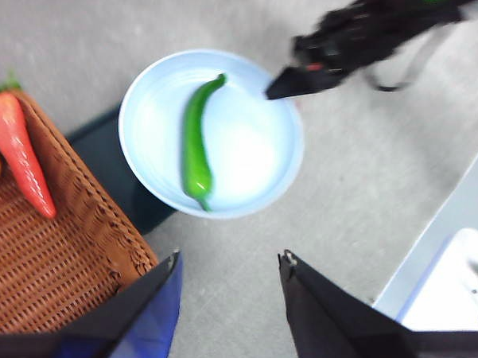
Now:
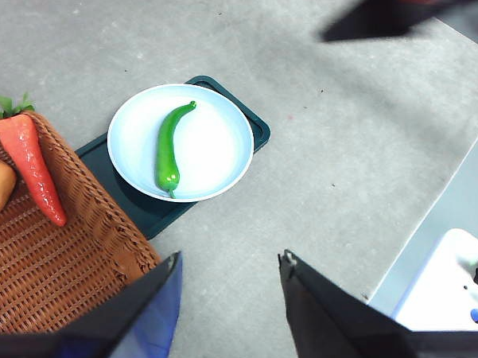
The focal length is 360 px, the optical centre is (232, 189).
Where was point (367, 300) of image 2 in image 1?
[372, 303]
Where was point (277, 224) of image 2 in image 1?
[282, 220]
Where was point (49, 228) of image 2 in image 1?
[38, 220]
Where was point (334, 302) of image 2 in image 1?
on the gripper
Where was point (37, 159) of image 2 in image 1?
[24, 145]
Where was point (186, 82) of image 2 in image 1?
hidden
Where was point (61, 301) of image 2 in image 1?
[50, 300]
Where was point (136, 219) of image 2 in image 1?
[131, 212]
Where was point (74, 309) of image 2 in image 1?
[63, 308]
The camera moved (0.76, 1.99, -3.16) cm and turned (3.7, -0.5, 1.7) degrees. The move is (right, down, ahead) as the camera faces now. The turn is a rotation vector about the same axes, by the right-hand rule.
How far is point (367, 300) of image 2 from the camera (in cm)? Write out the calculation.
In image 1: (372, 303)
Lens distortion: small
Corrected for the turn = (372, 303) rotated by (-3.7, 0.5, -1.7) degrees = (383, 325)
Disparity in y = 325 − 300 = 25 px
Pixels from centre = 325 − 189 = 136 px
Depth = (focal length × move down − pixels from centre × move ahead) / disparity = (360 × 1.99 − 136 × (-3.16)) / 25 = (716.4 − (-429.76)) / 25 = 1146.16 / 25 = 45.8 cm
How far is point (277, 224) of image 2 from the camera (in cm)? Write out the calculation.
In image 1: (282, 220)
Lens distortion: small
Corrected for the turn = (282, 220) rotated by (-3.7, 0.5, -1.7) degrees = (287, 242)
Disparity in y = 242 − 224 = 18 px
Pixels from centre = 242 − 189 = 53 px
Depth = (focal length × move down − pixels from centre × move ahead) / disparity = (360 × 1.99 − 53 × (-3.16)) / 18 = (716.4 − (-167.48)) / 18 = 883.88 / 18 = 49.1 cm
